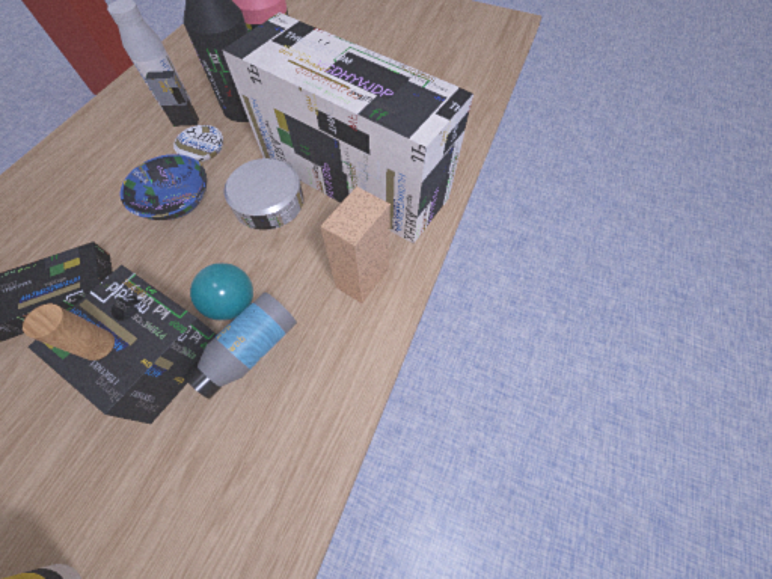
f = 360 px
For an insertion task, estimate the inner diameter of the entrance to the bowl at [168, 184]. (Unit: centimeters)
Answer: Roughly 8.9 centimeters.
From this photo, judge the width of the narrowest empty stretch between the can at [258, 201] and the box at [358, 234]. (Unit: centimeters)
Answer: Roughly 9.5 centimeters.
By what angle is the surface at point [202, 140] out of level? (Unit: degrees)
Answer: Roughly 1°.
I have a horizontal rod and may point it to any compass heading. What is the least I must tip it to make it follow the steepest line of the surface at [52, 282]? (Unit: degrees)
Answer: Roughly 0°.
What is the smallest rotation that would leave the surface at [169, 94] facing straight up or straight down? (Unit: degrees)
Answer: Roughly 90°.
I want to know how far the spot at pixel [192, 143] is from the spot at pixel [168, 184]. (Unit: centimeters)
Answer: Roughly 7.5 centimeters.
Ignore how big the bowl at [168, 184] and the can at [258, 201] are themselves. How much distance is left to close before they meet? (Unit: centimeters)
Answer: Roughly 2.2 centimeters.
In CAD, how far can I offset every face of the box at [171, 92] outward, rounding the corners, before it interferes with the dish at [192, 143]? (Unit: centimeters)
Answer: Roughly 1.6 centimeters.
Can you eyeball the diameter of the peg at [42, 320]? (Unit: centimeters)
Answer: Roughly 2.5 centimeters.
